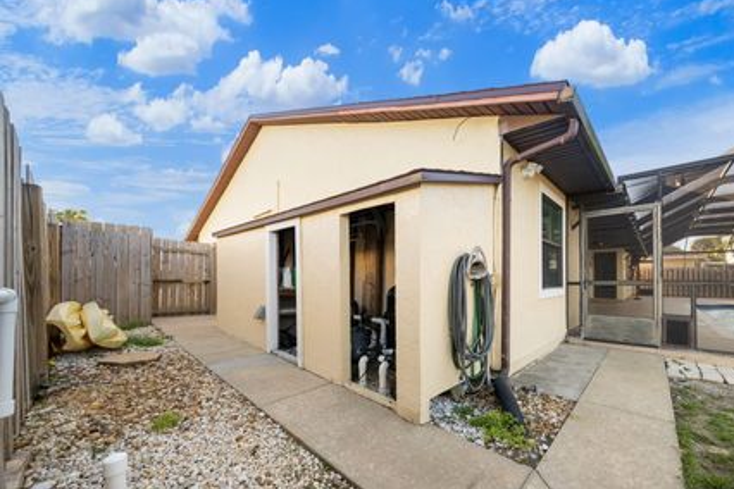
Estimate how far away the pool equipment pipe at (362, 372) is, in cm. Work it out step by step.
Endpoints: (363, 354), (361, 386)
Real size ≈ 37.5 cm
Size in the image = √((363 - 361)² + (386 - 354)²) = 32 px
Focal length ≈ 310 px
Depth = focal length × real size / size in the image = 310 × 37.5 / 32 = 363.3 cm
